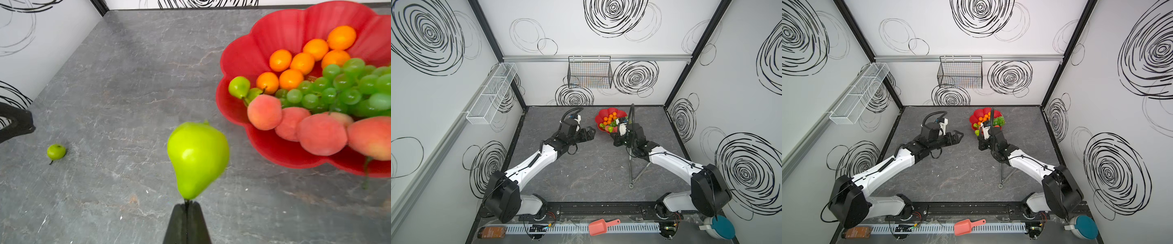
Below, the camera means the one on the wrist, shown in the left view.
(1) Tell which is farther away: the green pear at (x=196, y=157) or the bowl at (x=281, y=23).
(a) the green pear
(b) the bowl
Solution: b
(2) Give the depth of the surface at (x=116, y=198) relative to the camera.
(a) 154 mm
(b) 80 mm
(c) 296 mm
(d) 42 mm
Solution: c
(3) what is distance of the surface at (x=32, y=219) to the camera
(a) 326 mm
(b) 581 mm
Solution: a
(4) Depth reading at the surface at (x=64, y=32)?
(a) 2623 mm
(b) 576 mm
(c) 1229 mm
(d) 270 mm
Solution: b
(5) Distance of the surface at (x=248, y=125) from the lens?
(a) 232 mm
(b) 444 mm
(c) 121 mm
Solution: a
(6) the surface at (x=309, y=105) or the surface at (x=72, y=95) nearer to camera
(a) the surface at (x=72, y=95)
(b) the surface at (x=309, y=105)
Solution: b
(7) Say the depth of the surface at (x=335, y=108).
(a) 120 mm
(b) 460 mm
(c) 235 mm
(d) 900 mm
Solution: c
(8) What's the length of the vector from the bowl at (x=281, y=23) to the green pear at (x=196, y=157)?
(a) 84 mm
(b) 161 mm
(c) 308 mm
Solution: c
